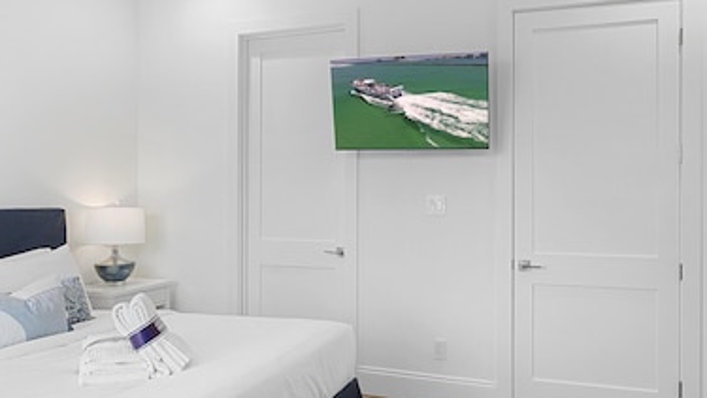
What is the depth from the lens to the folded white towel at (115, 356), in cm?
208.6
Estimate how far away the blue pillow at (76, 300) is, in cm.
299.3
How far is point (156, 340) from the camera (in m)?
2.145
